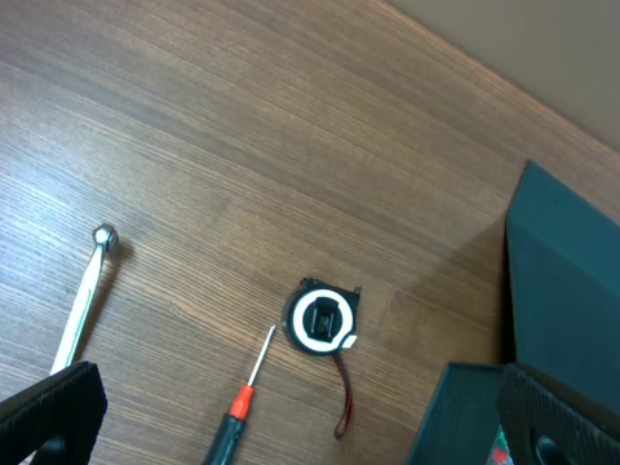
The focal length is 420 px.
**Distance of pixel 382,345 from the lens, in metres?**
I'd say 0.358 metres.

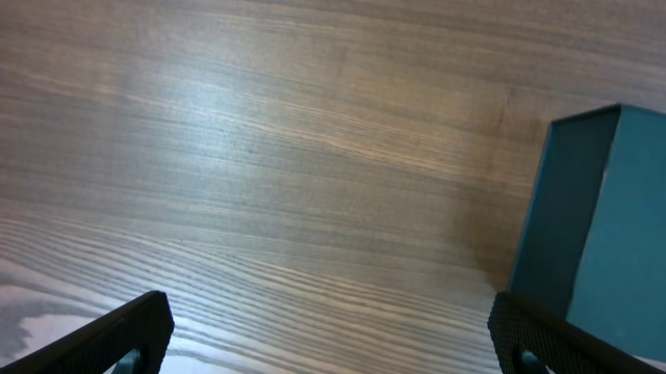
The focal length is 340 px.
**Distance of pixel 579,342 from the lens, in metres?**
I'd say 0.065 metres.

